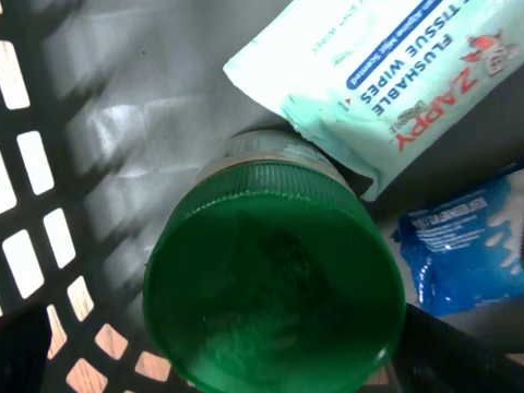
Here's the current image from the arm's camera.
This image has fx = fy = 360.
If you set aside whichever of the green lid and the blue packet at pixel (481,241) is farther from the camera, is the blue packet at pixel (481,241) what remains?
no
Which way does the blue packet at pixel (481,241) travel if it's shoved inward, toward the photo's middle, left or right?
left
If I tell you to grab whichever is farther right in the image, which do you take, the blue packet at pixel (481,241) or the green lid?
the blue packet
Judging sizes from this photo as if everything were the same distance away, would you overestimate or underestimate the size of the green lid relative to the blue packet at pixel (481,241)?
overestimate
